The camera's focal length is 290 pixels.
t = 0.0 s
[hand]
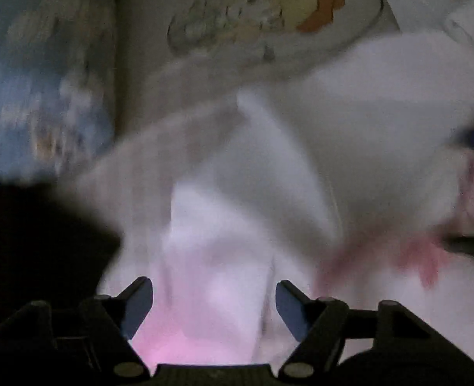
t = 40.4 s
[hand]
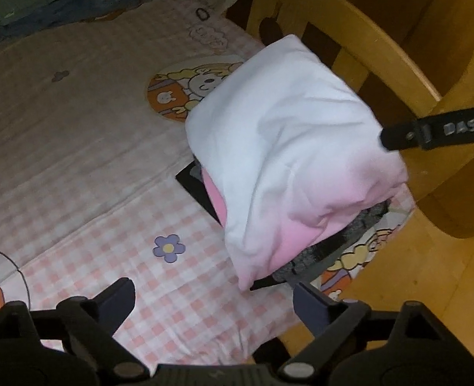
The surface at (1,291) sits 40.6 cm from the camera.
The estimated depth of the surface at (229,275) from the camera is 48.6 cm.
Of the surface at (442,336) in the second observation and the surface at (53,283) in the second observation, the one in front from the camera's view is the surface at (442,336) in the second observation.
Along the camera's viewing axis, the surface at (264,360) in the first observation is 22.7 cm out.
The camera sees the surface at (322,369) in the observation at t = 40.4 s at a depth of 6.0 cm.
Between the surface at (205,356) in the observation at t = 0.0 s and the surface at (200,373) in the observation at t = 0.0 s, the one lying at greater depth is the surface at (205,356) in the observation at t = 0.0 s.
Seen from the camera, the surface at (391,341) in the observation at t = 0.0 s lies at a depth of 6.6 cm.
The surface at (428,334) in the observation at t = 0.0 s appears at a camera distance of 6.6 cm.
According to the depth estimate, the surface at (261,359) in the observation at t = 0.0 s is 22.8 cm from the camera.
